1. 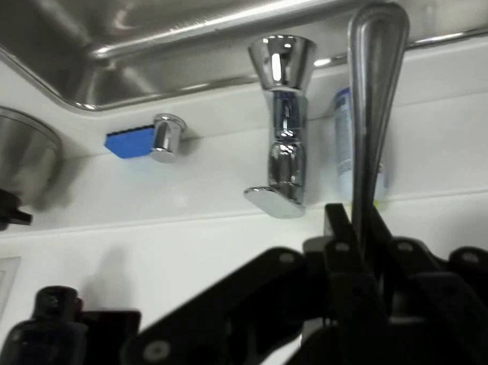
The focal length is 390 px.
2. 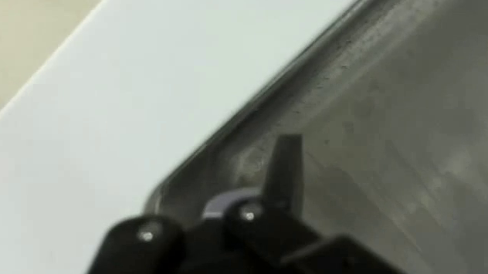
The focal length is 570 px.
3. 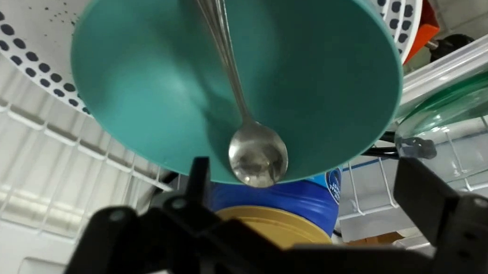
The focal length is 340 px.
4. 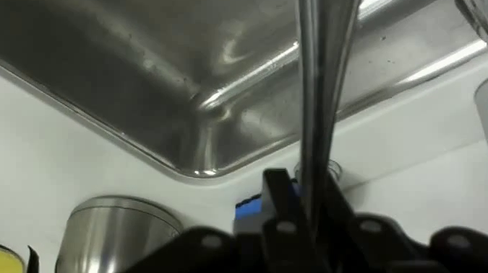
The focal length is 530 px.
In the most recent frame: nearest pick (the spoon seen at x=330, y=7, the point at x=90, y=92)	spoon seen at x=330, y=7
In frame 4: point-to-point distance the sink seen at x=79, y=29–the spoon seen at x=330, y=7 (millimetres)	516
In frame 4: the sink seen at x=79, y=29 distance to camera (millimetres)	611
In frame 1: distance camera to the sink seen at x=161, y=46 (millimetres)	685
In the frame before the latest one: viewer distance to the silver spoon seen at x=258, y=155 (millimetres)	245
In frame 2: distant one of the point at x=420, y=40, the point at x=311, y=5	point at x=420, y=40
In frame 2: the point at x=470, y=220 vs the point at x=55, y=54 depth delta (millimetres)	96
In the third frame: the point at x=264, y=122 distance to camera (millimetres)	273
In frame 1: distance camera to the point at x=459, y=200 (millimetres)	493
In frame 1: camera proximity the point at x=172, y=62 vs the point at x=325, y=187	point at x=325, y=187
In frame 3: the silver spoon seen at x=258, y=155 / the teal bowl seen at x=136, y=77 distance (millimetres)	99
